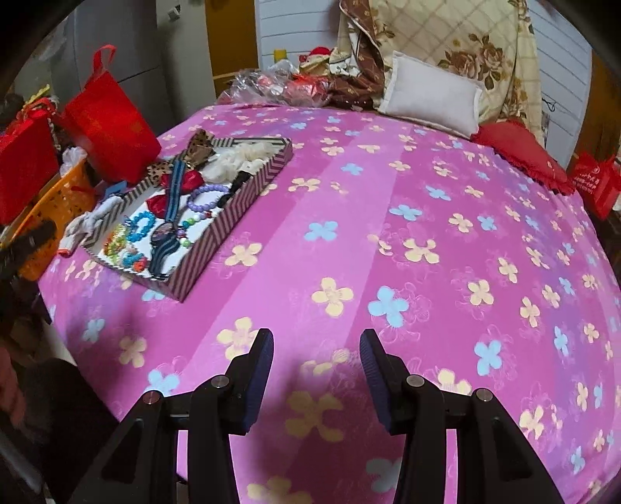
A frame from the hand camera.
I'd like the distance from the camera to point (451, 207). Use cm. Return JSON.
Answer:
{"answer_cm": 31.2}
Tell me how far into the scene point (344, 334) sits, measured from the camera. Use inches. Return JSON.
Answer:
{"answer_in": 7.8}
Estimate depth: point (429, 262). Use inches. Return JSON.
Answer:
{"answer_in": 9.6}
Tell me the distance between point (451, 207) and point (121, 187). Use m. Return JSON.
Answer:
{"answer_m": 0.611}
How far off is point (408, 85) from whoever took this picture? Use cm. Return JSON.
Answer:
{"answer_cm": 67.8}
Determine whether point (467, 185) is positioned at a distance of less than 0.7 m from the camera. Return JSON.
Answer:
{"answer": true}
